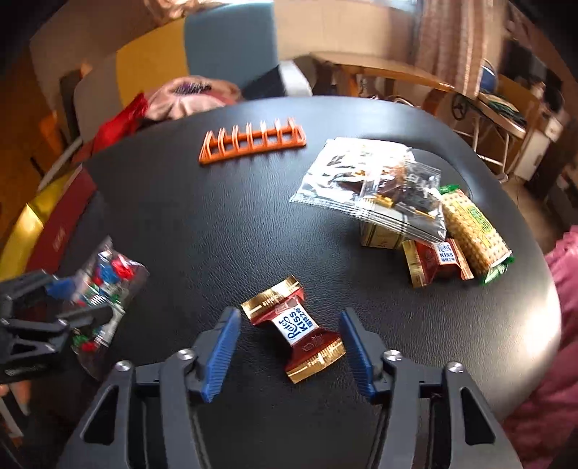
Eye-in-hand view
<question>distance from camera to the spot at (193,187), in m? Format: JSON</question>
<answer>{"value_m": 0.231}</answer>
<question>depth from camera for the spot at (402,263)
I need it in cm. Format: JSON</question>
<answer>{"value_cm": 16.0}</answer>
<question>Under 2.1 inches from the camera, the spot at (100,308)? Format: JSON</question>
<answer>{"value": false}</answer>
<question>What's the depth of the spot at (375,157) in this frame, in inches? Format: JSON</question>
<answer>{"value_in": 6.6}</answer>
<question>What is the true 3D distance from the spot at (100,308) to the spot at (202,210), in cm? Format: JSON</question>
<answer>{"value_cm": 13.5}</answer>
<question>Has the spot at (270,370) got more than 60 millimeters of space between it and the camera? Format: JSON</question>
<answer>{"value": true}</answer>
